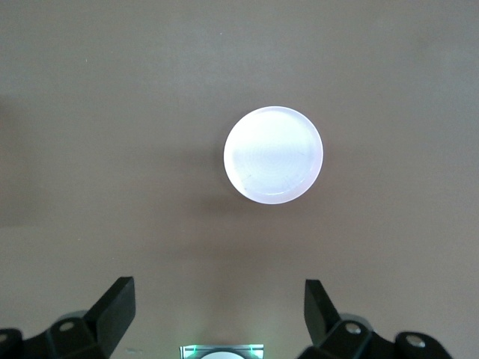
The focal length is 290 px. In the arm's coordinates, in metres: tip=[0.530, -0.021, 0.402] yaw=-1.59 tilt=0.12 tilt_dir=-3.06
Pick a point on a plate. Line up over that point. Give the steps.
Plate: at (273, 146)
Going straight down, the gripper lands at: (230, 162)
Gap right in the image ≈ 0.080 m
Gap up in the image ≈ 0.030 m
Image right, in the arm's axes = (cos(yaw), sin(yaw)) = (cos(-1.59), sin(-1.59)) = (-0.019, -1.000)
Image up, in the arm's axes = (-sin(yaw), cos(yaw)) = (1.000, -0.019)
Move = gap right * image right + gap up * image up = 0.080 * (-0.019, -1.000) + 0.030 * (1.000, -0.019) = (0.028, -0.081) m
New position = tip + move = (0.530, -0.021) + (0.028, -0.081) = (0.558, -0.102) m
Distance to move = sqrt(0.028^2 + (-0.081)^2) = 0.086 m
Already lined up (within 0.02 m)? 0.086 >= 0.02, so no
